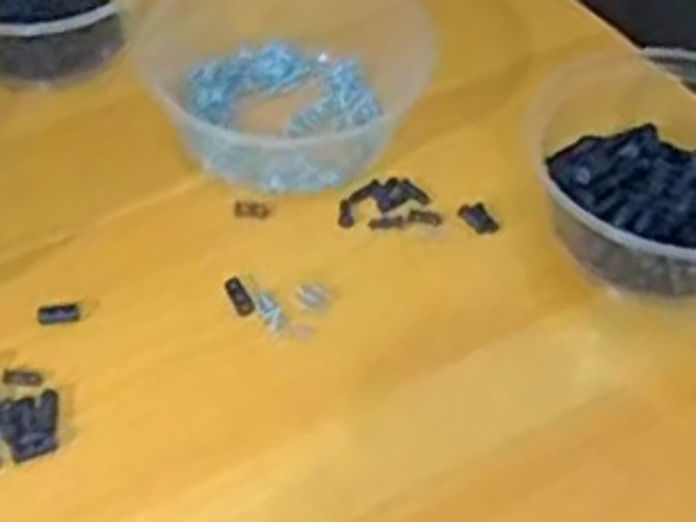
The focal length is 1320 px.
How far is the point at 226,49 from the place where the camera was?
0.687 m

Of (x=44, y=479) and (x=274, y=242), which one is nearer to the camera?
(x=44, y=479)

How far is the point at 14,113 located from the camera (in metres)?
0.667

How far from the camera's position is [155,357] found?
56.2cm

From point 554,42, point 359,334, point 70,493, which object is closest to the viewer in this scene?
point 70,493

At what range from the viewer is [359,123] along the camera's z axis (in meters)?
0.672

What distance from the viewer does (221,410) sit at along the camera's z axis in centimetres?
54.8

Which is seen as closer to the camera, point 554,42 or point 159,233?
point 159,233

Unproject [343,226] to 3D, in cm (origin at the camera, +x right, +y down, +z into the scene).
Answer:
(-0.2, -1.6, 61.7)

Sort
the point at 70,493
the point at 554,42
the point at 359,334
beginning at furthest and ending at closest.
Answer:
the point at 554,42 → the point at 359,334 → the point at 70,493

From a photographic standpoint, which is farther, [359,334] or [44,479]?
[359,334]

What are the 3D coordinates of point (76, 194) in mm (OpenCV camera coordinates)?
(-130, -32, 630)

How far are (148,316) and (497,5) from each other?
275 millimetres

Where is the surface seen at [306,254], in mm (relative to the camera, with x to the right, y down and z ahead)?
(-19, -3, 607)

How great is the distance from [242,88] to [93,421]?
215 millimetres

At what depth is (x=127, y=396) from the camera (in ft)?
1.799

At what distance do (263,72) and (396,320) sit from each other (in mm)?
169

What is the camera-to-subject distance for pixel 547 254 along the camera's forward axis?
61.4 centimetres

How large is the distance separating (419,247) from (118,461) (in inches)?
6.81

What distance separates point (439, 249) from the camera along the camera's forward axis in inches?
24.12

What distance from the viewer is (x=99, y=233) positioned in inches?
23.98

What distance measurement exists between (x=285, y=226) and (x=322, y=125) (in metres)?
0.079
